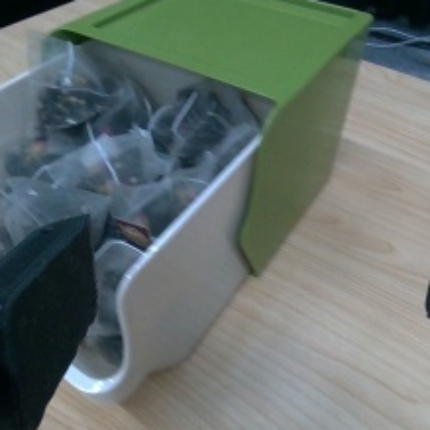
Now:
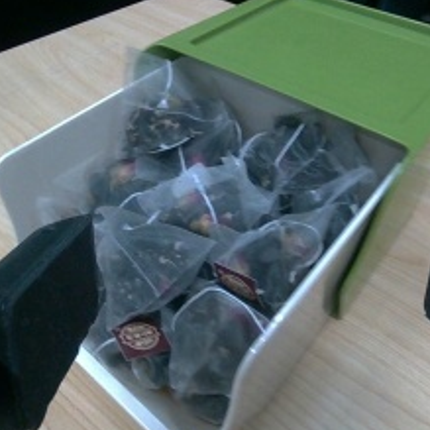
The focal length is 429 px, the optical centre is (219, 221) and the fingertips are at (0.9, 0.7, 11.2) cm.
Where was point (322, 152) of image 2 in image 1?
[213, 115]
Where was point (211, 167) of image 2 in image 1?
[114, 136]
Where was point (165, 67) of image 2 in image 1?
[67, 48]
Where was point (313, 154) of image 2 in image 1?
[203, 117]
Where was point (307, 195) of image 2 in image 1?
[203, 156]
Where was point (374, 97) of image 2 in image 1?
[257, 63]
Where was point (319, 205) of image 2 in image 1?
[209, 161]
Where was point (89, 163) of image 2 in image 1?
[3, 142]
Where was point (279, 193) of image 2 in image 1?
[178, 155]
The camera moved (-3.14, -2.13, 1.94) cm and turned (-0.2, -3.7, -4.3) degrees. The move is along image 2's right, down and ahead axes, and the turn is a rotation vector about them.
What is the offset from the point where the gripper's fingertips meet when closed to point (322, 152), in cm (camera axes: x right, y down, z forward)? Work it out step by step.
In image 1: (213, 115)
Lens distortion: small
With the camera's turn undone = (213, 115) rotated by (0.2, 3.7, 4.3) degrees = (249, 114)
Shift in x = 249 - 322 = -73 px
Pixels from centre = 249 - 219 = 30 px
Depth = (focal length * move right - pixels from centre * move ahead) / shift = (429 * (-3.14) - 30 * 1.94) / (-73) = (-1347.06 - 58.2) / (-73) = -1405.26 / (-73) = 19.3 cm
Right of the camera = (x - centre x) * depth / focal length = (322 - 219) * 19.3 / 429 = 4.6 cm
Down from the camera = (y - centre y) * depth / focal length = (152 - 221) * 19.3 / 429 = -3.1 cm
From the fingertips = (right, down, depth) - fingertips = (4.6, -3.1, 19.3) - (0.9, 0.7, 11.2) = (3.7, -3.8, 8.1) cm
Between the fingers? no
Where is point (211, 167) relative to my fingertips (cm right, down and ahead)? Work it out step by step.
In image 1: (114, 136)
Lens distortion: small
With the camera's turn undone = (114, 136) rotated by (0.2, 3.7, 4.3) degrees = (149, 129)
Shift in x = 149 - 211 = -62 px
Pixels from centre = 149 - 219 = -70 px
Depth = (focal length * move right - pixels from centre * move ahead) / shift = (429 * (-3.14) - (-70) * 1.94) / (-62) = (-1347.06 - (-135.8)) / (-62) = -1211.26 / (-62) = 19.5 cm
Right of the camera = (x - centre x) * depth / focal length = (211 - 219) * 19.5 / 429 = -0.4 cm
Down from the camera = (y - centre y) * depth / focal length = (167 - 221) * 19.5 / 429 = -2.5 cm
From the fingertips = (right, down, depth) - fingertips = (-0.4, -2.5, 19.5) - (0.9, 0.7, 11.2) = (-1.3, -3.2, 8.3) cm
Between the fingers? no
